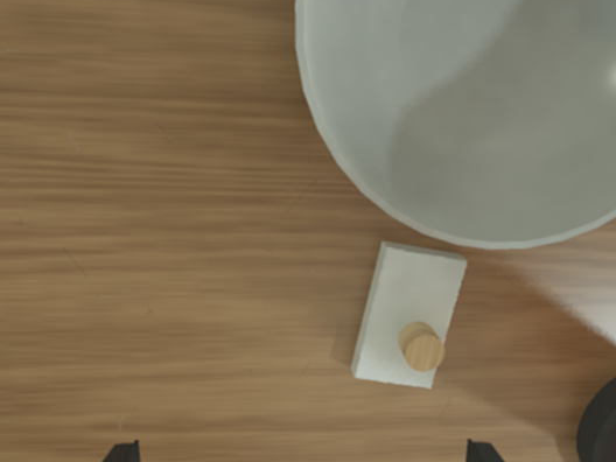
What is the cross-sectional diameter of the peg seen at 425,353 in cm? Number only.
2
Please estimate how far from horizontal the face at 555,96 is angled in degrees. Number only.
35
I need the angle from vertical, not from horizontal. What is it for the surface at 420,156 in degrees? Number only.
45
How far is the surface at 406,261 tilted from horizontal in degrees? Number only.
0
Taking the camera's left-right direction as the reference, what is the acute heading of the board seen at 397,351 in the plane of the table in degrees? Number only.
78
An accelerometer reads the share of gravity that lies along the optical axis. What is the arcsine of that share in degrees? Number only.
73
